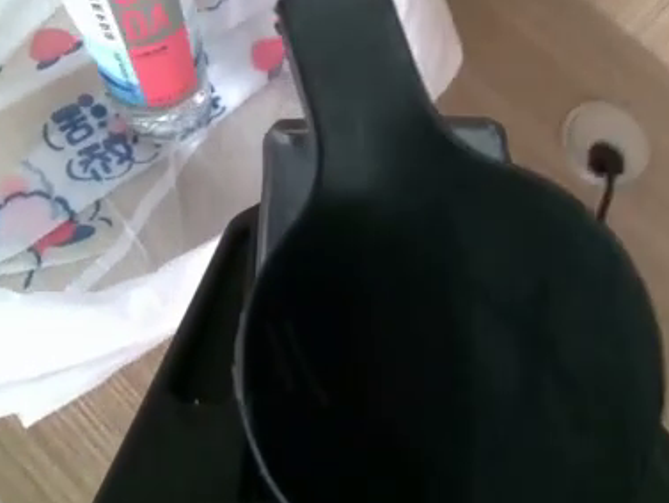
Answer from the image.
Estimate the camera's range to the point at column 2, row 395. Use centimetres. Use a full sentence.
Measured from the camera, the point at column 2, row 395 is 27.7 cm away.
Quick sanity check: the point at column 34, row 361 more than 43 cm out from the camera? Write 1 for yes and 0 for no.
0
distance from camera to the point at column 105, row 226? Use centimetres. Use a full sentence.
The z-distance from the camera to the point at column 105, row 226 is 33.6 cm.
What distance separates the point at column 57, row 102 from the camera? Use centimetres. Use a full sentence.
The point at column 57, row 102 has a depth from the camera of 34.6 cm.
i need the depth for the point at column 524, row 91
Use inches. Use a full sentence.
Along the camera's viewing axis, the point at column 524, row 91 is 15.1 in out.
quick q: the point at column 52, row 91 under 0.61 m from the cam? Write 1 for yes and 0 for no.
1
